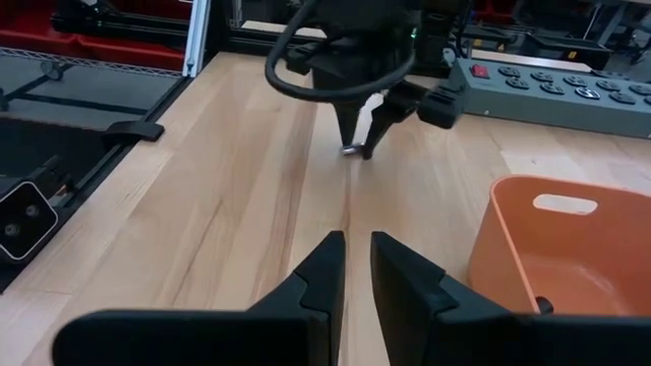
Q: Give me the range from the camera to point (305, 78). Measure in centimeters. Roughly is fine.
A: 51 centimeters
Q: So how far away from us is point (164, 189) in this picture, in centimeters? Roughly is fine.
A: 30 centimeters
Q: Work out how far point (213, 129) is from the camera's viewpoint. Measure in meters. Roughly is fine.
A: 0.38 meters
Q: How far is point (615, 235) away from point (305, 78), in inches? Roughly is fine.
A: 16 inches
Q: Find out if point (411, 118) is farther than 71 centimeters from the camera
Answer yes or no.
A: no
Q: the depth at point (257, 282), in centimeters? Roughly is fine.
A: 24 centimeters
